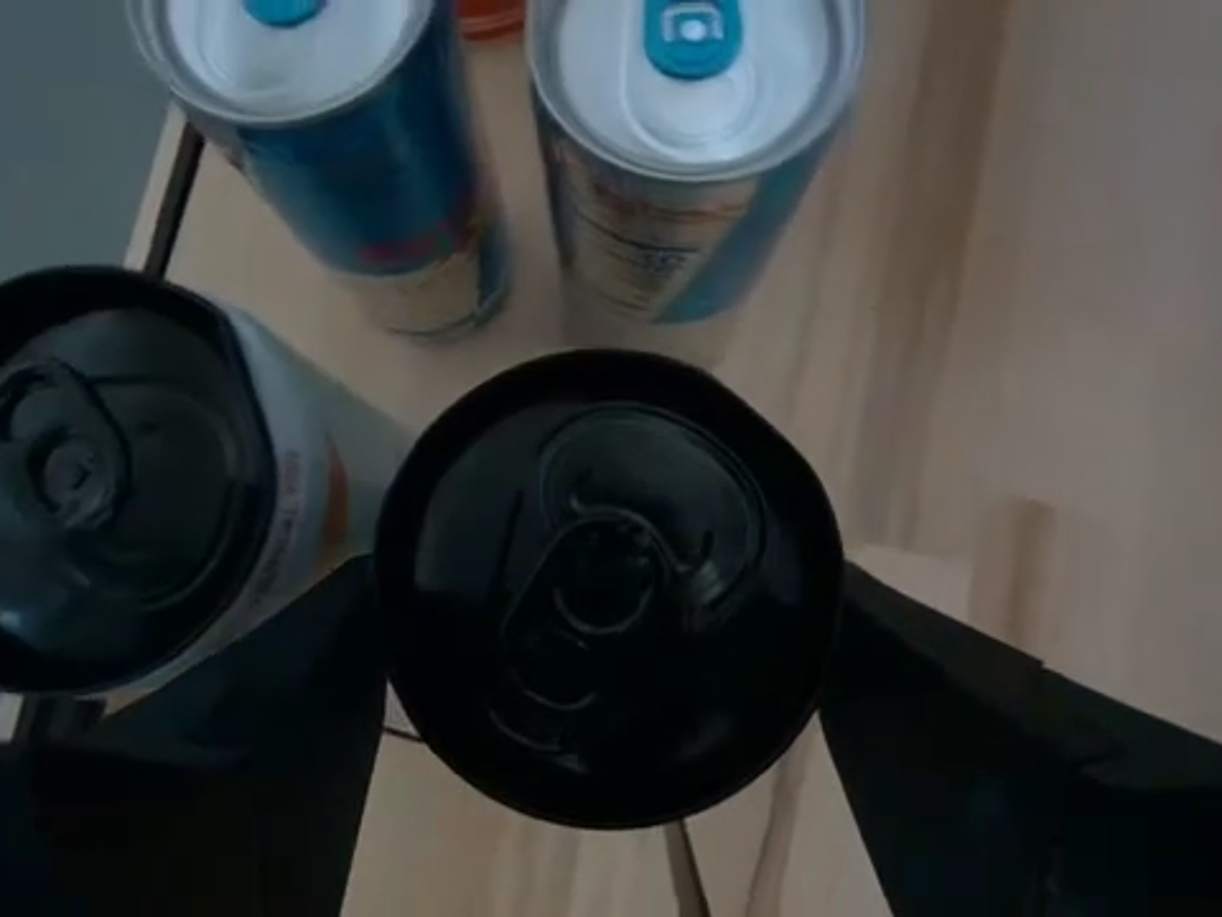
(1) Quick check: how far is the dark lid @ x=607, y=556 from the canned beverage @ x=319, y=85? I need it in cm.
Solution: 8.9cm
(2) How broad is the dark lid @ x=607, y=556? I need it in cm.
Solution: 5.3cm
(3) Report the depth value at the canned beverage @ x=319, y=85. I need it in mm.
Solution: 128mm
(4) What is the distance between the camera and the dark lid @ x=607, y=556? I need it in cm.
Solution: 9.0cm
